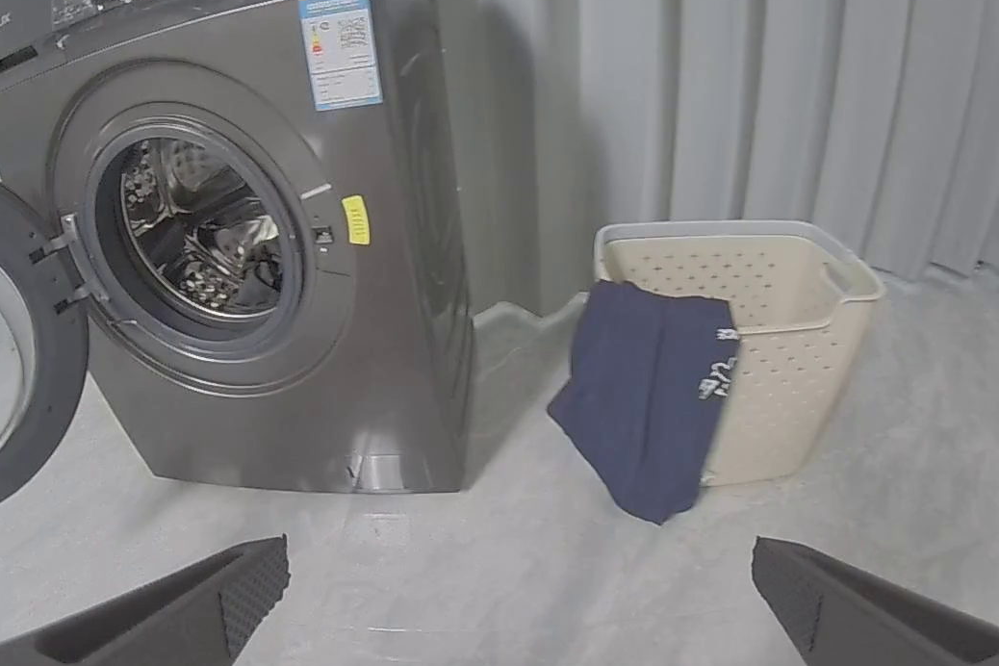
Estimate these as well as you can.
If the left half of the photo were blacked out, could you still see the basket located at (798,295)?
yes
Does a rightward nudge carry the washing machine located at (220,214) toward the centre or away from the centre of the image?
toward the centre
